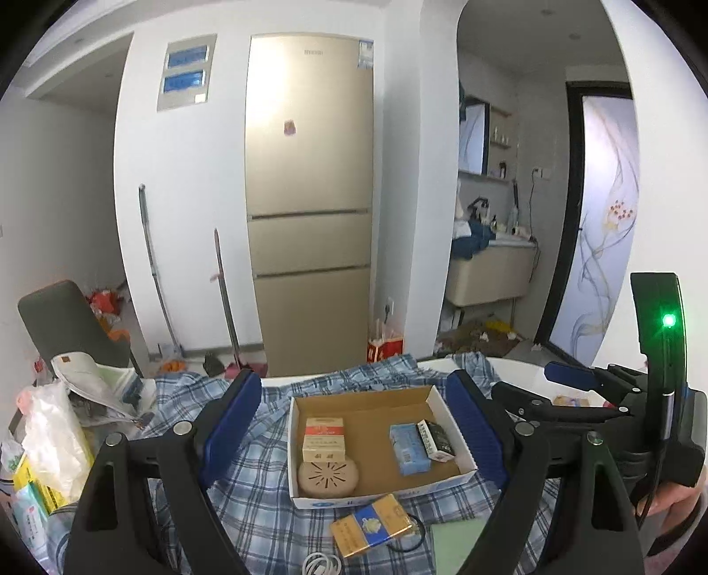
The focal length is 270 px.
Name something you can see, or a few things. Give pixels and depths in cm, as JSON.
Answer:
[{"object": "gold-blue pack", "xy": [371, 523], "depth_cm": 22.6}]

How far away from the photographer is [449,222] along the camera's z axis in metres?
1.343

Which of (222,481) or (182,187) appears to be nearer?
(222,481)

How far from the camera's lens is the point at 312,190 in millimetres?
1018

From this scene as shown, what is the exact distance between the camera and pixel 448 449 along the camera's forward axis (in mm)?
332

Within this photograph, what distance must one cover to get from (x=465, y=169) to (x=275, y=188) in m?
1.440

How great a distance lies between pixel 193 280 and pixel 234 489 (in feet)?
4.914

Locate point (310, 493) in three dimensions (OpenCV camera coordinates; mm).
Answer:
(-56, 248, 278)

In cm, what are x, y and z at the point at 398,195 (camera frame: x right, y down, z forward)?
(24.2, -56.8, 141.9)

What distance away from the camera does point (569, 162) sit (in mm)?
1309

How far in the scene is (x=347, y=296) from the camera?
4.097ft

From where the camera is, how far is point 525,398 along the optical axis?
0.477ft

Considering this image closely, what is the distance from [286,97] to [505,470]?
117.1 centimetres

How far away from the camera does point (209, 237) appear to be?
1.403 meters

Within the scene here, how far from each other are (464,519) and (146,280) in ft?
6.173

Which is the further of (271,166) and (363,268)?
(363,268)

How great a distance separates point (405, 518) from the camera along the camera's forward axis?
22.0cm

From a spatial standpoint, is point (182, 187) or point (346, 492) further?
point (182, 187)
